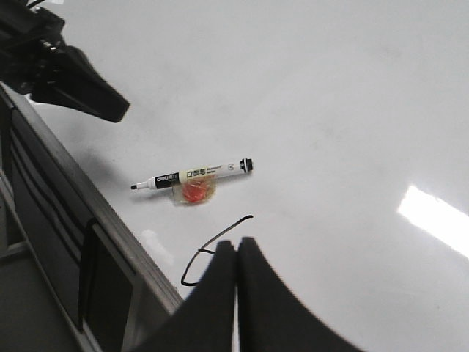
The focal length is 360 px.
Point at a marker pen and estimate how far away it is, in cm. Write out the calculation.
Pixel: (243, 166)
Endpoints: (131, 188), (252, 164)
Size in the image = √((252 − 131)² + (188 − 164)²) = 123 px
Physical size ≈ 13.8 cm
Depth = focal length × physical size / size in the image = 360 × 13.8 / 123 = 40.4 cm
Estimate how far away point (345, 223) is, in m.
0.336
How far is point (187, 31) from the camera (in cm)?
52.9
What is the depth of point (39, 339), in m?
1.104
